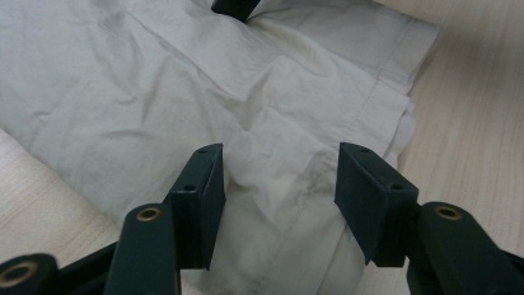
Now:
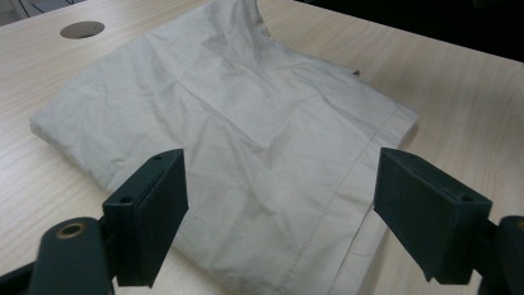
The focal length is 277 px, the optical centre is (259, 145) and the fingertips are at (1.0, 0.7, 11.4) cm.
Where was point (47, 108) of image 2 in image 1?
out of view
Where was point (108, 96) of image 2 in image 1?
[28, 24]
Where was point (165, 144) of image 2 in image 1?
[107, 92]
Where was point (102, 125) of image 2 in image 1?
[19, 64]
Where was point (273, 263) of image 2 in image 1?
[250, 248]
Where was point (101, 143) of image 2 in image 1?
[17, 89]
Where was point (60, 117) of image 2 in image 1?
out of view
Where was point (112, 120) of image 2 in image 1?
[33, 57]
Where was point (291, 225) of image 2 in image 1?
[273, 202]
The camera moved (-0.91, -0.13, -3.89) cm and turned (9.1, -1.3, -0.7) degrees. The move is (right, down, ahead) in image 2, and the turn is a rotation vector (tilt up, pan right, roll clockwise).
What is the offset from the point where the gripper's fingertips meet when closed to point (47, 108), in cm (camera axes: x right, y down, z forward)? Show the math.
Match in image 1: out of view, so can't triangulate
Depth: about 19.7 cm
Right of the camera = (x - centre x) * depth / focal length = (47 - 259) * 19.7 / 277 = -15.1 cm
Down from the camera = (y - centre y) * depth / focal length = (108 - 145) * 19.7 / 277 = -2.6 cm
Offset = (right, down, depth) - fingertips = (-15.1, -2.6, 19.7) - (1.0, 0.7, 11.4) = (-16.1, -3.3, 8.3) cm
Between the fingers? no
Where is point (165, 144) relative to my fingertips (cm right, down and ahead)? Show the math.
Match in image 1: (107, 92)
Lens distortion: small
Without the rotation = (107, 92) rotated by (-9.1, 1.3, 0.7) degrees = (118, 135)
Parallax in x = 118 - 165 = -47 px
Pixels from centre = 118 - 259 = -141 px
Depth = (focal length * move right - pixels from centre * move ahead) / parallax = (277 * (-0.91) - (-141) * (-3.89)) / (-47) = (-252.07 - 548.49) / (-47) = -800.56 / (-47) = 17.0 cm
Right of the camera = (x - centre x) * depth / focal length = (165 - 259) * 17.0 / 277 = -5.8 cm
Down from the camera = (y - centre y) * depth / focal length = (144 - 145) * 17.0 / 277 = -0.1 cm
Offset = (right, down, depth) - fingertips = (-5.8, -0.1, 17.0) - (1.0, 0.7, 11.4) = (-6.8, -0.8, 5.6) cm
Between the fingers? no
